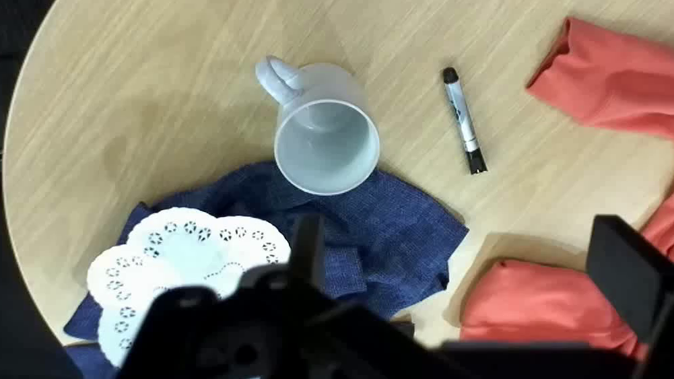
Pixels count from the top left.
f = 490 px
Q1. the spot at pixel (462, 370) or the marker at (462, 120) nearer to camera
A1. The spot at pixel (462, 370), I think.

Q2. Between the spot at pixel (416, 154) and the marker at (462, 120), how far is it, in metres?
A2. Approximately 0.066 m.

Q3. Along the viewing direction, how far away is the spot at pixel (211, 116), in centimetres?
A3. About 52.2 cm from the camera.

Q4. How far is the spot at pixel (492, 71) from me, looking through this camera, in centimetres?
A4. Depth: 51.7 cm.

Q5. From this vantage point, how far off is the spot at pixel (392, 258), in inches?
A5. Approximately 23.8 in.

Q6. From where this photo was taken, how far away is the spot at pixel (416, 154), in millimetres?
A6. I'd estimate 561 mm.

